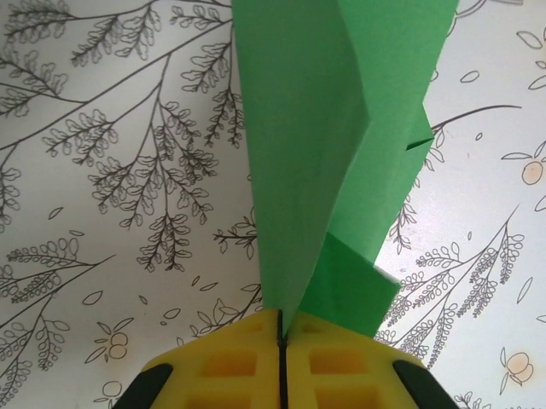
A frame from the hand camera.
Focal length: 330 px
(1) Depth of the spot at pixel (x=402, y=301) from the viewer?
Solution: Roughly 0.116 meters.
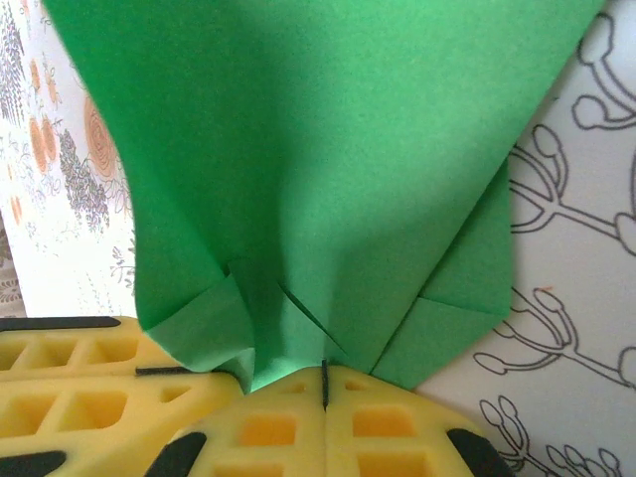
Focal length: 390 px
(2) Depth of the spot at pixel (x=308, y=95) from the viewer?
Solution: Roughly 0.071 meters.
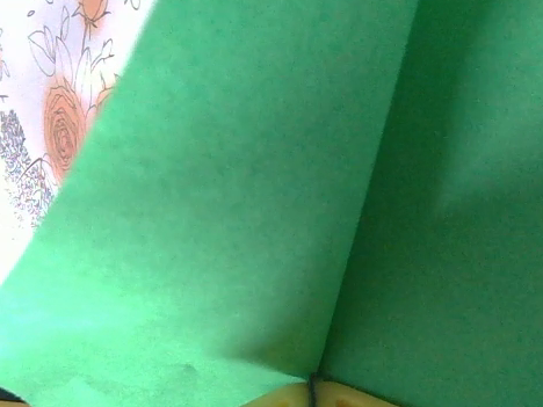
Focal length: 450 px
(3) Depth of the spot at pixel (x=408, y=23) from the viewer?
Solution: Roughly 0.065 meters.
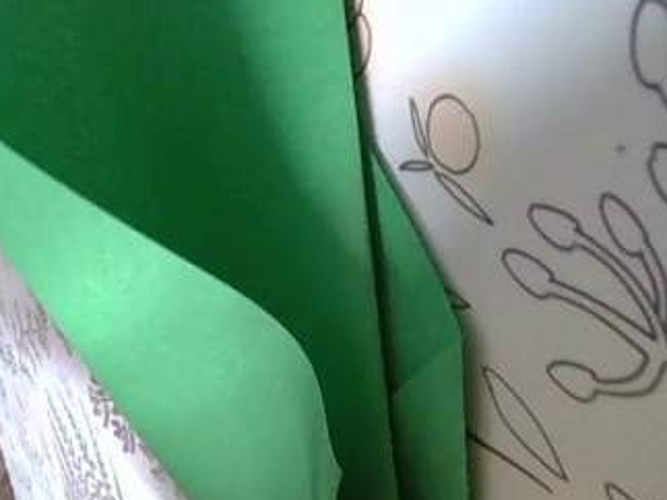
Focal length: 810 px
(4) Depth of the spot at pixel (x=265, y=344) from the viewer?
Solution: Roughly 0.089 meters.
